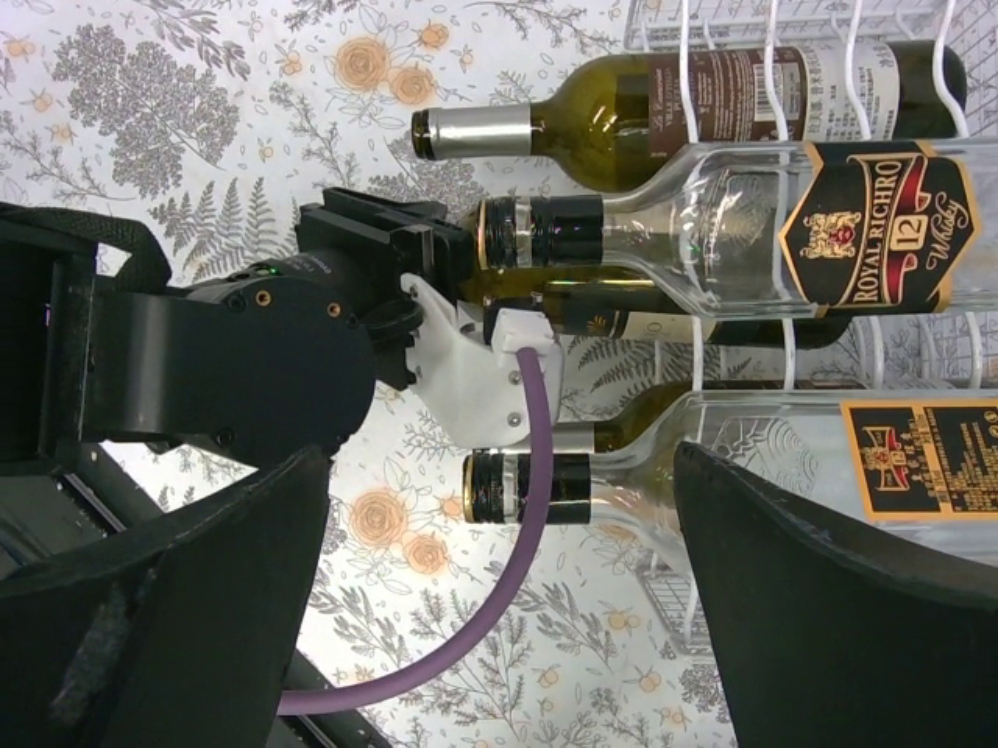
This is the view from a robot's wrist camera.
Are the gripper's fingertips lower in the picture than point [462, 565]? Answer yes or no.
No.

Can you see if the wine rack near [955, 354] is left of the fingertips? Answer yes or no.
no

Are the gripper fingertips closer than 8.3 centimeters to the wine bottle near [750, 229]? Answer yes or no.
no

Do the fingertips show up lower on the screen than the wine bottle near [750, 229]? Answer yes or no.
Yes.

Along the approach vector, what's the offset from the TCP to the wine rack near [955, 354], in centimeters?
Roughly 19.2 centimeters.

